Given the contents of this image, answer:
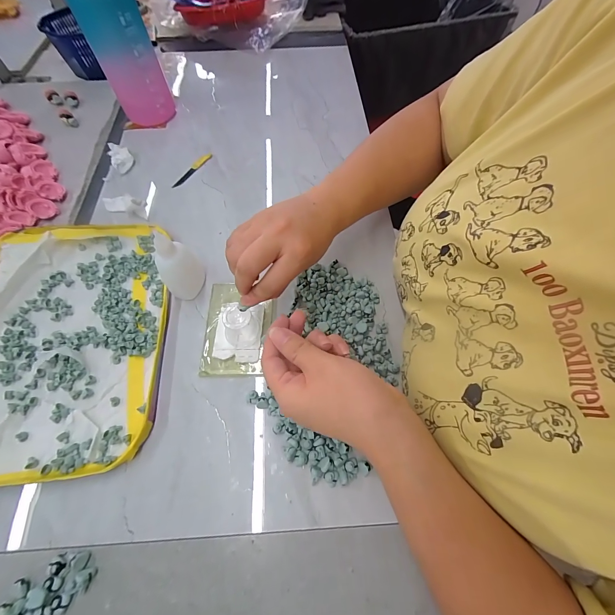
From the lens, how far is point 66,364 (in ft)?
0.976

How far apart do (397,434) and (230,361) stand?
18.4 cm

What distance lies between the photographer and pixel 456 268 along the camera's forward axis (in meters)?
0.222

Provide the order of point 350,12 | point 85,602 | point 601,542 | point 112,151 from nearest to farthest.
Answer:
point 601,542 < point 85,602 < point 112,151 < point 350,12

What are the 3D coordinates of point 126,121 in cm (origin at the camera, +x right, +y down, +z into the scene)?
(-30.1, -30.9, 49.7)

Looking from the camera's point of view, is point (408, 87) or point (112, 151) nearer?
point (112, 151)

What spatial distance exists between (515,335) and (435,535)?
0.129m

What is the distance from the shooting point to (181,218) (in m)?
0.392

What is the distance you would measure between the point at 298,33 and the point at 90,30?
1.436ft

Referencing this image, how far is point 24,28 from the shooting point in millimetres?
691

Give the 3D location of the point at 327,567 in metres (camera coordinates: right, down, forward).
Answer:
(0.016, 0.203, 0.233)

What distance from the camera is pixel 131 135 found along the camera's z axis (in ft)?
1.590

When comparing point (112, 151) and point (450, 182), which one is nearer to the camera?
point (450, 182)

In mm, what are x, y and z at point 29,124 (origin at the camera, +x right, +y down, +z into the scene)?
(-458, -301, 492)

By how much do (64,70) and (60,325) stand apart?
1.995ft

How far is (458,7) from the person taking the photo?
3.301 ft

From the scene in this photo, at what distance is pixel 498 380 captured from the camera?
0.588 ft

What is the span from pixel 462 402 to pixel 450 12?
1.411 m

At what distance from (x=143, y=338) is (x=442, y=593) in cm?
31.5

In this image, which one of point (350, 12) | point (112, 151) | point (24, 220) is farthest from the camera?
point (350, 12)

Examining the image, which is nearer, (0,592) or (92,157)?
(0,592)

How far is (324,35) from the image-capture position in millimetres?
641

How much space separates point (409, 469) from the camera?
177mm
